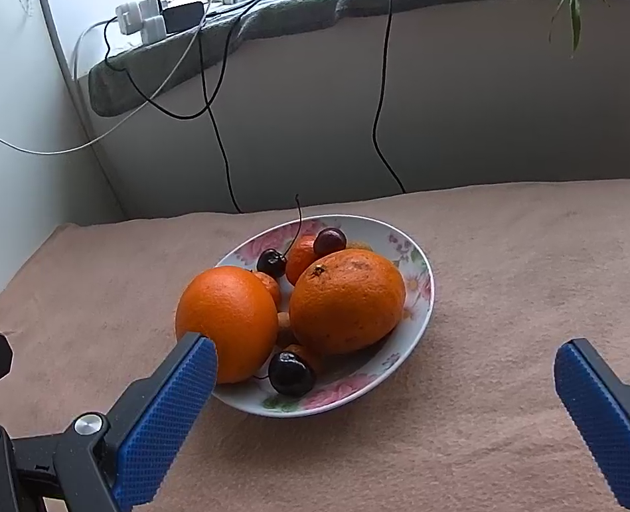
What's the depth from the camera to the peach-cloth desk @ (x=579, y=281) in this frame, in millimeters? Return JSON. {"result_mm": 253}
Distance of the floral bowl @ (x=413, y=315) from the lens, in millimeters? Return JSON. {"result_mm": 246}
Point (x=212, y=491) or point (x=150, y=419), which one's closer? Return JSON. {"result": "point (x=150, y=419)"}
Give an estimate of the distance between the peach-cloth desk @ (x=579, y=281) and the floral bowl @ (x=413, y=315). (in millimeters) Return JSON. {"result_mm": 132}
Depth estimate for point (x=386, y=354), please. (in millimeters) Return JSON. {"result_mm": 233}
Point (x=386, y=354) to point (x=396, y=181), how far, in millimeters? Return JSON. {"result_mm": 341}
